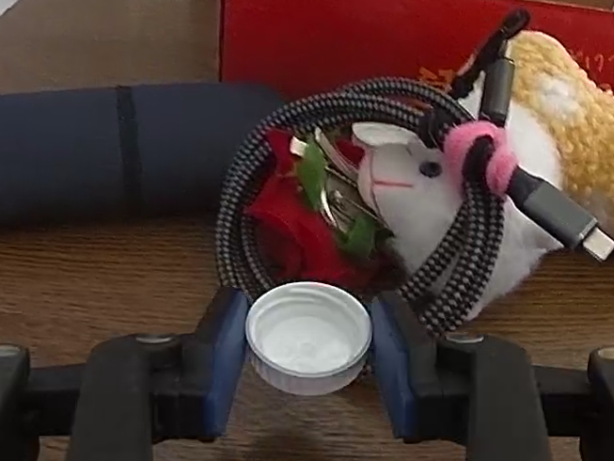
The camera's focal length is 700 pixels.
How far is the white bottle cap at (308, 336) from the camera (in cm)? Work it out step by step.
True span ≈ 2.3 cm
Opposite edges: (308, 282), (308, 396)
Span in pixels = 396 - 282 = 114 px
Distance = focal length × true span / span in pixels = 700 × 2.3 / 114 = 14.1 cm
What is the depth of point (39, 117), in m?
0.252
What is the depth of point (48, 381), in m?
0.091
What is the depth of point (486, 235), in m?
0.190
